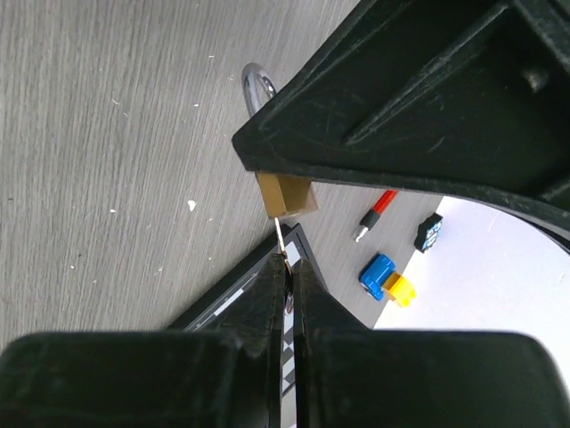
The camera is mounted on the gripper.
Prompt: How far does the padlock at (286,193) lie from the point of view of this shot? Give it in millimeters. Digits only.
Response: 128

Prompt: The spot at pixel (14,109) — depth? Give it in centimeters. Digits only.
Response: 20.8

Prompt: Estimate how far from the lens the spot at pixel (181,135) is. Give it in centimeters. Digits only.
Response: 28.1

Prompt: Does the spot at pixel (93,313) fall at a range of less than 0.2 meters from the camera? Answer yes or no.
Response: No

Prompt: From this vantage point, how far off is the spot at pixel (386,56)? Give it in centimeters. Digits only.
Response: 10.1

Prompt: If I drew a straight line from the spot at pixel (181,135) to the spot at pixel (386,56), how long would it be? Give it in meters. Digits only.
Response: 0.207

